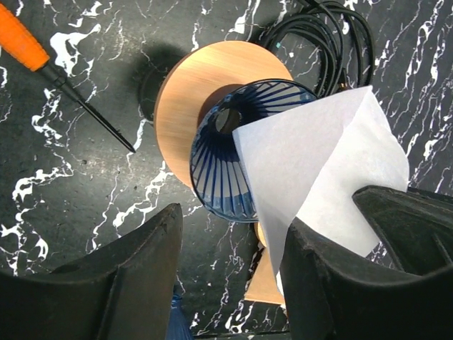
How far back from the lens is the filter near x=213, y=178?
213 mm
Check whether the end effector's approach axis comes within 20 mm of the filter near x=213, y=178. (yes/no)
no
